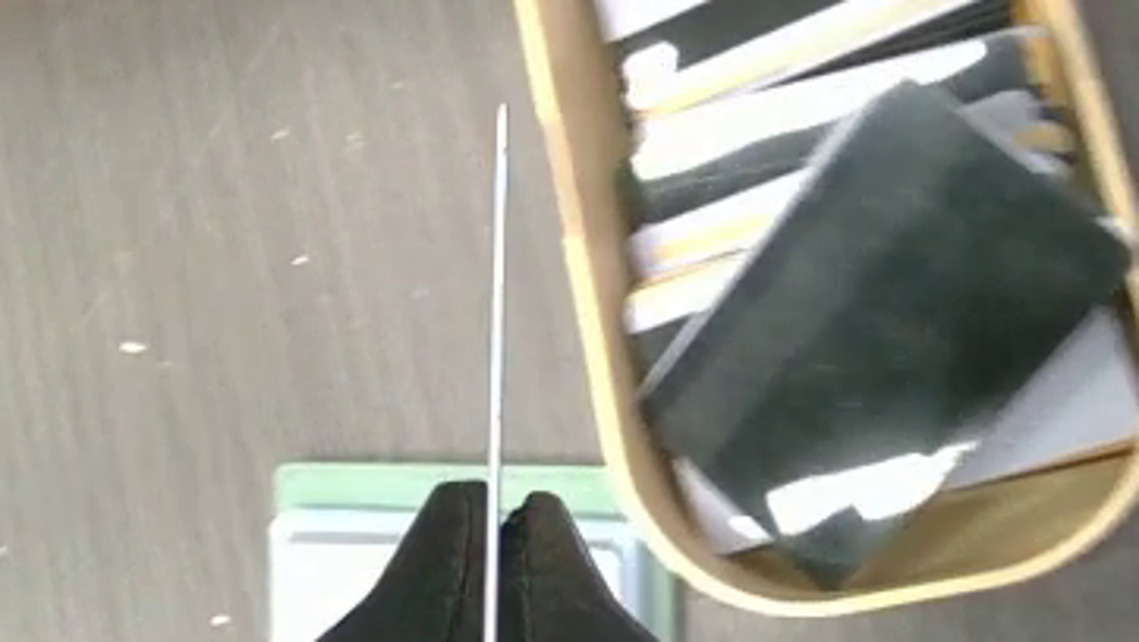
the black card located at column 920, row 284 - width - 51 mm
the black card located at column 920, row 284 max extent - 83 mm
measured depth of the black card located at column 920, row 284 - 248 mm
